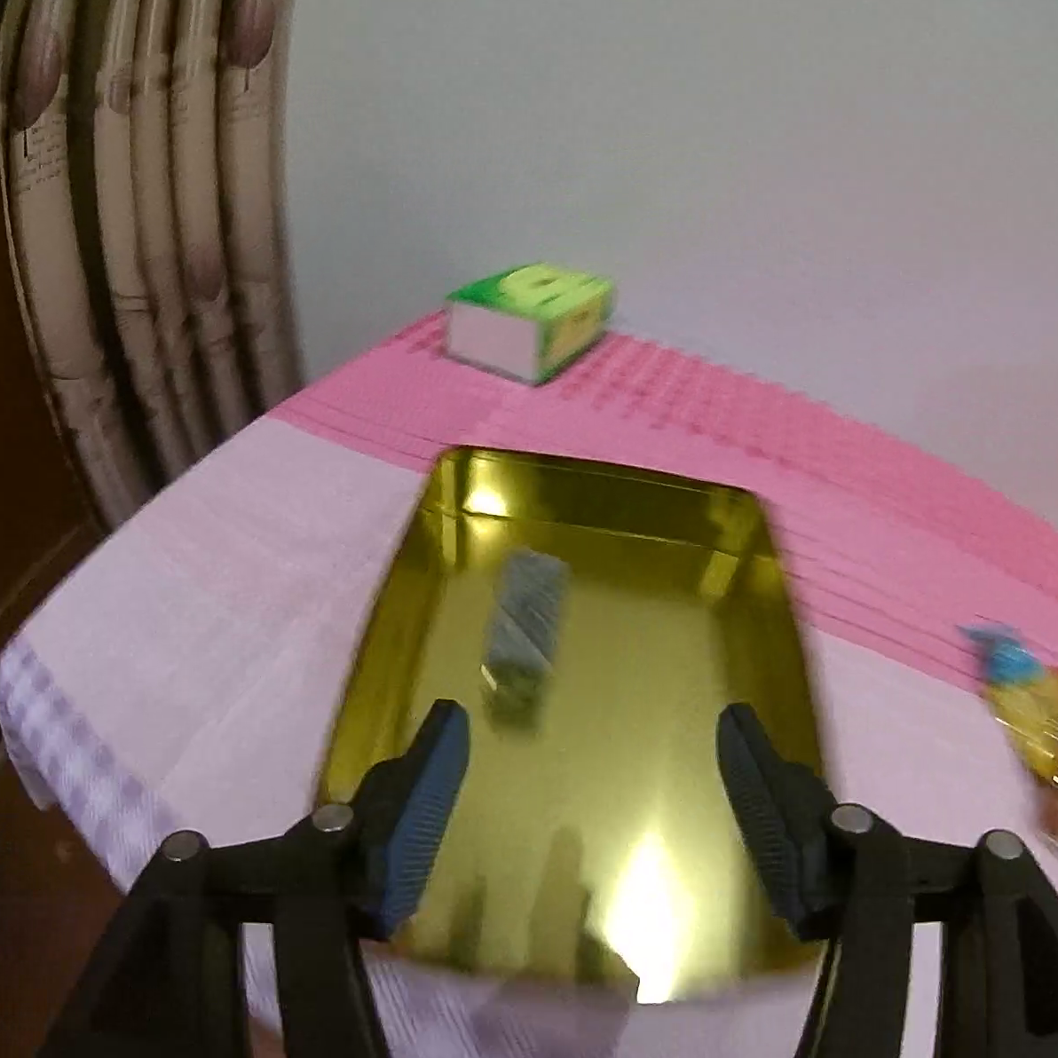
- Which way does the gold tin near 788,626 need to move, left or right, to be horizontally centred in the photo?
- left
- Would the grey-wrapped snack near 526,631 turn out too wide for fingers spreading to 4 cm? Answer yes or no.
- no
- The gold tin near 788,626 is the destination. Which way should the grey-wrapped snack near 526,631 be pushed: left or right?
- right
